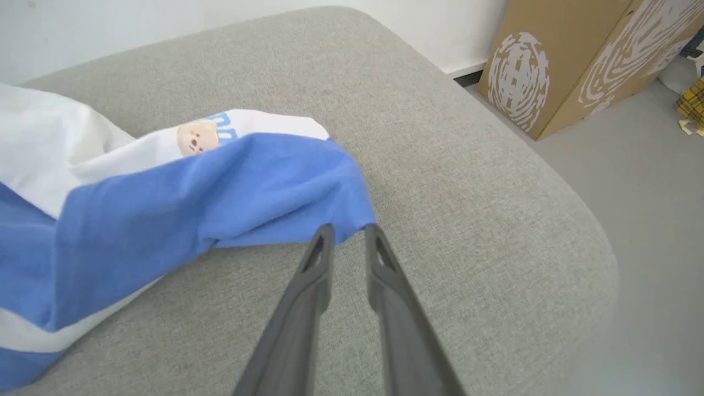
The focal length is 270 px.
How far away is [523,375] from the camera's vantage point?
5.26 inches

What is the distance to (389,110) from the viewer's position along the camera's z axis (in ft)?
0.80

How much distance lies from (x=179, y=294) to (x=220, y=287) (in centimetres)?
2.4

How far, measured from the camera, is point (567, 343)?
14.7 cm

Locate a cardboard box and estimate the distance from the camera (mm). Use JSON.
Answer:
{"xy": [550, 61], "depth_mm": 602}

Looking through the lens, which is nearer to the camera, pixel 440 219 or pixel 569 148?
pixel 440 219

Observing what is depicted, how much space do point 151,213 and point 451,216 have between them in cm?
17.5

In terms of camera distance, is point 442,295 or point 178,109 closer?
point 442,295

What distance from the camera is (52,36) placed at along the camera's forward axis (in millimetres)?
384

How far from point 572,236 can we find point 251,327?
215 mm

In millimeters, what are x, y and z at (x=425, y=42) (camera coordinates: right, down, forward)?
(189, -393, 681)

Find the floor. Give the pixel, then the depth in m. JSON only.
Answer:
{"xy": [649, 165], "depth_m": 0.670}

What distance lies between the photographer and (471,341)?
14.2 centimetres

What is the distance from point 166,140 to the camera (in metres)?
0.15

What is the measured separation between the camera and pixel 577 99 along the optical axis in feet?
2.06

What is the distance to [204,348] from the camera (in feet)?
0.46

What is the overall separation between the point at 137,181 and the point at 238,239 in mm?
56

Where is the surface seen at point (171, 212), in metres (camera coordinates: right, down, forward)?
(-0.091, 0.008, 0.138)
